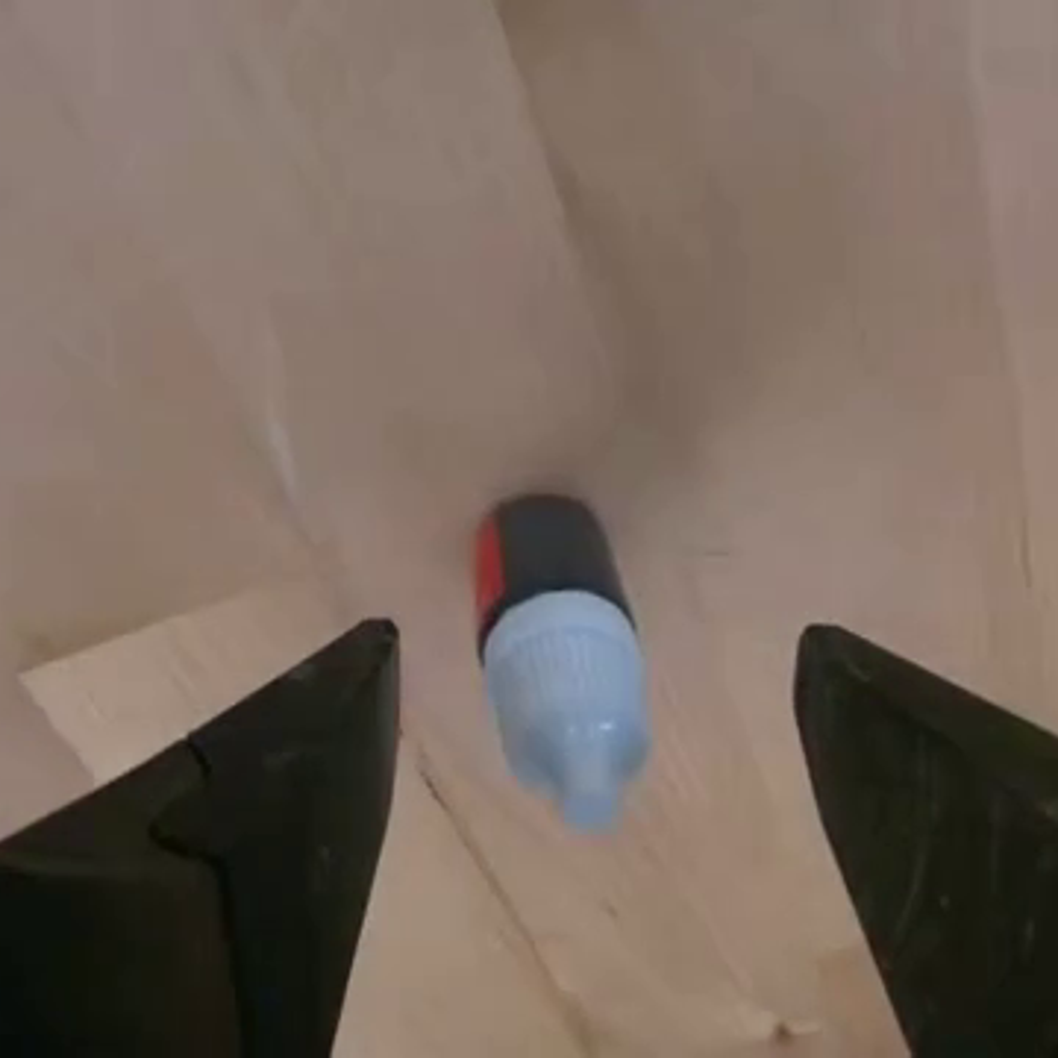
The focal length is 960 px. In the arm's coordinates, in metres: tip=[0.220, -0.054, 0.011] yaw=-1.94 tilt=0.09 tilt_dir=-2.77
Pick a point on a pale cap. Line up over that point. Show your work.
Pale cap: pixel (553, 653)
Where the gripper would land: (608, 692)
Offset right in the picture ≈ -0.007 m
Offset up in the picture ≈ 0.009 m
Picture right, in the arm's axes = (cos(yaw), sin(yaw)) = (cos(-1.94), sin(-1.94)) = (-0.361, -0.933)
Picture up, in the arm's axes = (-sin(yaw), cos(yaw)) = (0.933, -0.361)
Move = offset right × picture right + offset up × picture up = -0.007 × (-0.361, -0.933) + 0.009 × (0.933, -0.361) = (0.011, 0.003) m
Target = tip + move = (0.220, -0.054) + (0.011, 0.003) = (0.231, -0.051) m
Distance to move = √(0.011² + 0.003²) = 0.011 m
Lined up already (within 0.02 m)? 0.011 < 0.02, so yes
